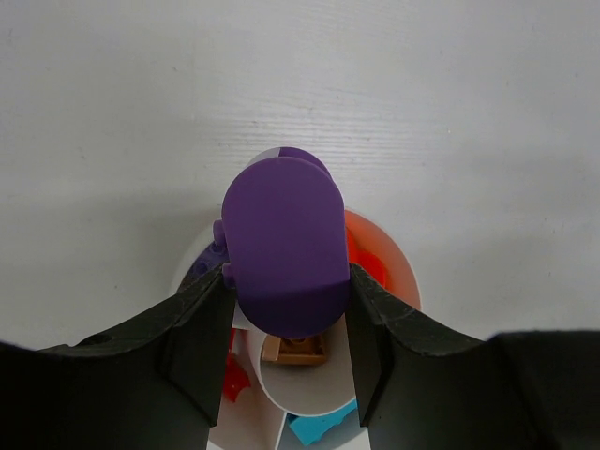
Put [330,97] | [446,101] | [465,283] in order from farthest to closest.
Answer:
[465,283] → [446,101] → [330,97]

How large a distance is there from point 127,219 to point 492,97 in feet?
1.071

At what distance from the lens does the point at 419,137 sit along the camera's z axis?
1.033 ft

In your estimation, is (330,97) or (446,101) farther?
(446,101)

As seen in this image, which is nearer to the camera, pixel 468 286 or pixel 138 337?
pixel 138 337

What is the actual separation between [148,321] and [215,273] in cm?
4.2

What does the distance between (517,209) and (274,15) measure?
0.931ft

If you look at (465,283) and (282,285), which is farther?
(465,283)

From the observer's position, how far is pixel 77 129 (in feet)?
0.784

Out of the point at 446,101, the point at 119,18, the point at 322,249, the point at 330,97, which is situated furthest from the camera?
the point at 446,101

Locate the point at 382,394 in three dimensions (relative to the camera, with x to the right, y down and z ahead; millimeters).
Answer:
(16, 34, 76)

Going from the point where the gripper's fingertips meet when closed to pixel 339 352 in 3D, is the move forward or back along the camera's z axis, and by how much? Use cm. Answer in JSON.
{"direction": "forward", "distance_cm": 5.9}

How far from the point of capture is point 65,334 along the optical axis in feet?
0.822

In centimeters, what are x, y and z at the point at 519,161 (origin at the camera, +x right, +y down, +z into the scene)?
(20.9, -6.6, 35.0)

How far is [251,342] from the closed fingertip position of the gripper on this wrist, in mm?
55

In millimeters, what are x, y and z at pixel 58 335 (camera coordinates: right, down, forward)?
(-168, 72, 250)

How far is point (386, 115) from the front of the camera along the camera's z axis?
303 mm

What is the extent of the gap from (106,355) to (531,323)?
1.409ft

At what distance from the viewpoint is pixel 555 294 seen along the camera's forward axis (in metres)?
0.385

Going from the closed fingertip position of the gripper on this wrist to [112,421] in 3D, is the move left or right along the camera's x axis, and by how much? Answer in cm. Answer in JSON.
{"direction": "left", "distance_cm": 2.5}

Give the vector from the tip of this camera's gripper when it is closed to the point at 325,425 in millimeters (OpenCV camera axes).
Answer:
(19, 99, 66)

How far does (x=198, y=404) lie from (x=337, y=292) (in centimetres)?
5.6

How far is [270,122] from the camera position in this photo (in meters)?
0.276

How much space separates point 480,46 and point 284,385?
325mm

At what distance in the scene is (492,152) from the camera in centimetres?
34.0

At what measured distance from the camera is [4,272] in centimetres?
23.6

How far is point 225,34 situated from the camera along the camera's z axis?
0.259 m
